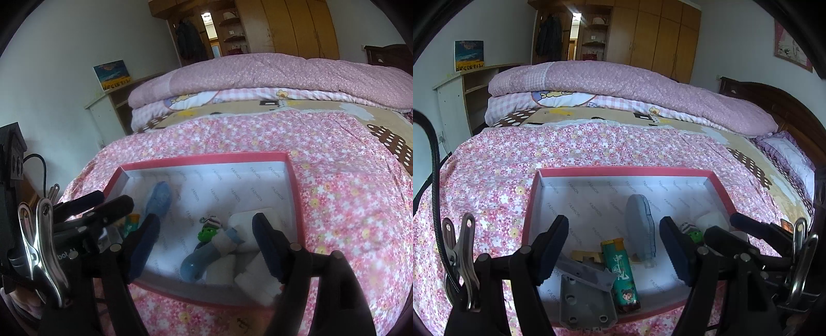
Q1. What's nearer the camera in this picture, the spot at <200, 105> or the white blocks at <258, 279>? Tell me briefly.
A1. The white blocks at <258, 279> is closest.

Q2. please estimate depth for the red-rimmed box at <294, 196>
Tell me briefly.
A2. Somewhere near 15.2 cm.

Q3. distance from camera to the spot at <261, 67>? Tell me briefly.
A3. About 50.5 cm.

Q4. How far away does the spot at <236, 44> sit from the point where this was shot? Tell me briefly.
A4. Around 211.7 cm.

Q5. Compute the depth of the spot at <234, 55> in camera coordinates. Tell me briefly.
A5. Its depth is about 60.1 cm.

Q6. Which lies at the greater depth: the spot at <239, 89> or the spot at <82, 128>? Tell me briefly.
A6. The spot at <82, 128>.

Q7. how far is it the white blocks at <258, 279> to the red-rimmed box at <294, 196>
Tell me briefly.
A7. Straight line: 9.7 cm.

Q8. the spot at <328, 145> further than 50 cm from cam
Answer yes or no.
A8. No

